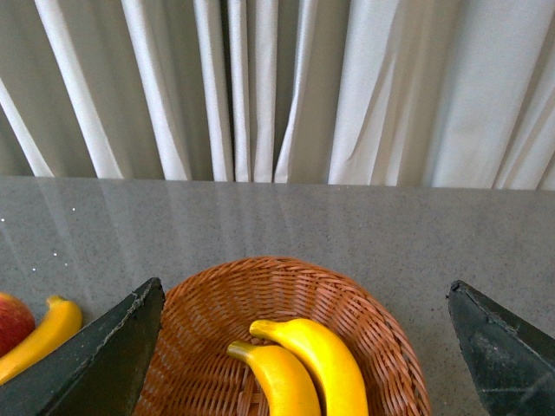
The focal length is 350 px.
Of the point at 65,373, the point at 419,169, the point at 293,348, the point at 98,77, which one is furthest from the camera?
the point at 419,169

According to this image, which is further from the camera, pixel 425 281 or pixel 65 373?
pixel 425 281

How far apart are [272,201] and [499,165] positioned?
382 mm

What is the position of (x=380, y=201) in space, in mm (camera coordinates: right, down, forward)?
(170, -18, 573)

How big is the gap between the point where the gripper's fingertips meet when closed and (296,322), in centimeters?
23.2

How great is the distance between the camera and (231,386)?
301mm

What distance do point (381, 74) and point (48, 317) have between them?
50.4cm

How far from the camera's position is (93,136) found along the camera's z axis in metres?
0.598

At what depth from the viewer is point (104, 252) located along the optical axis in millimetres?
476

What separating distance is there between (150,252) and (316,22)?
393mm

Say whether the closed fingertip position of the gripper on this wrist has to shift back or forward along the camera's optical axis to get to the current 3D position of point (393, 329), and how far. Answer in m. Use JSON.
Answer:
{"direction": "forward", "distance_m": 0.185}

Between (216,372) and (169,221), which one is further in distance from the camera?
(169,221)

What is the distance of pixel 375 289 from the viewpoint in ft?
1.347

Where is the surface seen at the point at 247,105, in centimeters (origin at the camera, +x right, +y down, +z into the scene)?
(-4.7, -16.7, 53.8)

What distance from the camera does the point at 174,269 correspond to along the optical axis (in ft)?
1.465

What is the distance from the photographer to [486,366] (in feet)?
0.274

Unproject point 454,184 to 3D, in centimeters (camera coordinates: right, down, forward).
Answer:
(31.0, -4.9, 60.1)

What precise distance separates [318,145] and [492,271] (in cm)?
32.3

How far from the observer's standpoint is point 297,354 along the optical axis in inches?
11.71

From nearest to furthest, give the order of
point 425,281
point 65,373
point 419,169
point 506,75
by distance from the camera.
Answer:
point 65,373
point 425,281
point 506,75
point 419,169

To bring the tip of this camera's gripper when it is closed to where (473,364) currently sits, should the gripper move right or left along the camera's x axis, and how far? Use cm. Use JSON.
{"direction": "right", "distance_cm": 4.3}

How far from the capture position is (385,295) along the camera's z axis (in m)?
0.401

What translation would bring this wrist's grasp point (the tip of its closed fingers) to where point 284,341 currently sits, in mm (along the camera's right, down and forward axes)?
(-1, 93, 209)

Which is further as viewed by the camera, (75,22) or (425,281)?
(75,22)

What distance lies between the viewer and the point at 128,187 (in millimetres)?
624

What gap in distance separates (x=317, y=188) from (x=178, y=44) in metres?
0.326

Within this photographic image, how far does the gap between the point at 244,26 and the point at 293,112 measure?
140 mm
